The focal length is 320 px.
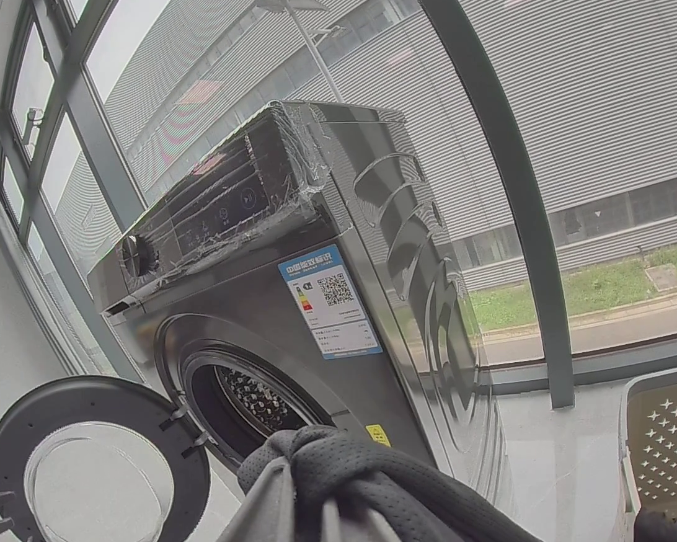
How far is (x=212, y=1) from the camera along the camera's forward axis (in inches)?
33.45

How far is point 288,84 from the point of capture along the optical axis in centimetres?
88.0

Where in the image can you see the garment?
(433,534)

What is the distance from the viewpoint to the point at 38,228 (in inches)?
81.41

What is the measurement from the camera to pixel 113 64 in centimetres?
114.1

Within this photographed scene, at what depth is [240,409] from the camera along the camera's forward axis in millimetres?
625

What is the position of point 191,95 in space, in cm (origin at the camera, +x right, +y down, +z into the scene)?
(-52.9, -66.4, 104.5)

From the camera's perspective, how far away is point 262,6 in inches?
31.60

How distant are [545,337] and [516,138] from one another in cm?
46.1

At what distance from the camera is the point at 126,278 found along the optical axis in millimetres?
435

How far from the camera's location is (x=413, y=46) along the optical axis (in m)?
0.697

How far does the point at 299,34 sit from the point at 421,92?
394mm

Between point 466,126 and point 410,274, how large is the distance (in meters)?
0.546

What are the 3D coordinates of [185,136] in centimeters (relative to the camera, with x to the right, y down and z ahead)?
(-58.9, -53.9, 113.4)

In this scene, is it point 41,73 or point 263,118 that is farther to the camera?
point 41,73

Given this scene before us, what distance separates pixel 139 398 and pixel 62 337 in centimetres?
348.4

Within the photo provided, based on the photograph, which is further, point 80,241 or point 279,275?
point 80,241

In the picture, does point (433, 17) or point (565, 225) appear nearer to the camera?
point (433, 17)
